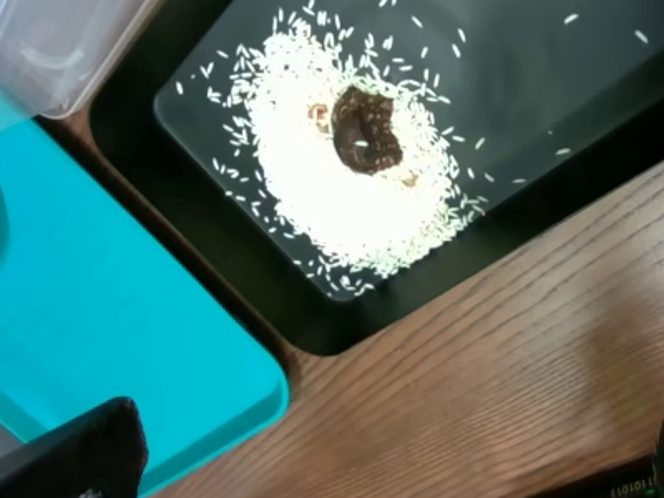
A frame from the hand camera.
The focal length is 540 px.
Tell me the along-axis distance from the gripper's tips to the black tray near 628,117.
17.7cm
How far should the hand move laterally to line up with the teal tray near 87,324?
left 24.0cm
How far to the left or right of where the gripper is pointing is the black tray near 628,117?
right 10.6cm
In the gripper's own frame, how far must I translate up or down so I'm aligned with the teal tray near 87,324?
down 16.4cm
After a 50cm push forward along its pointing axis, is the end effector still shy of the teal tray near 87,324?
no
